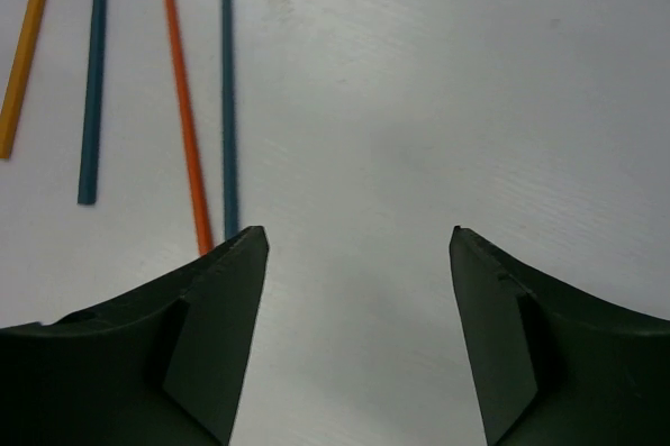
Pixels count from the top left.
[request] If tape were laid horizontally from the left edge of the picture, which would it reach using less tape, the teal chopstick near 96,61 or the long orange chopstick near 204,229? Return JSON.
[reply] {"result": "the teal chopstick"}
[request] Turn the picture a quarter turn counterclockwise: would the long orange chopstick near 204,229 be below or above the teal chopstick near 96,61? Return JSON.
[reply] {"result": "above"}
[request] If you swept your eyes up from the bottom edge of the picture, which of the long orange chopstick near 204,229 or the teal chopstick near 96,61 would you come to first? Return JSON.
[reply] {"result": "the long orange chopstick"}
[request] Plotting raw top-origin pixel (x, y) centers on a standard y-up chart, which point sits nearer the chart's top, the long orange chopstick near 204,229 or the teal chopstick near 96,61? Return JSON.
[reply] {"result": "the long orange chopstick"}
